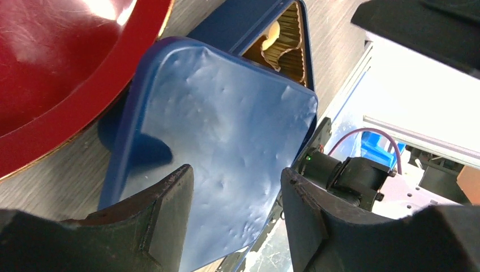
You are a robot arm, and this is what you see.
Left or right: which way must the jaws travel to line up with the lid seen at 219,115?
left
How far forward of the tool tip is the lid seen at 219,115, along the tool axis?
2.8cm
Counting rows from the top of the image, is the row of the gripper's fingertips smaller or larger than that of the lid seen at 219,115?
larger
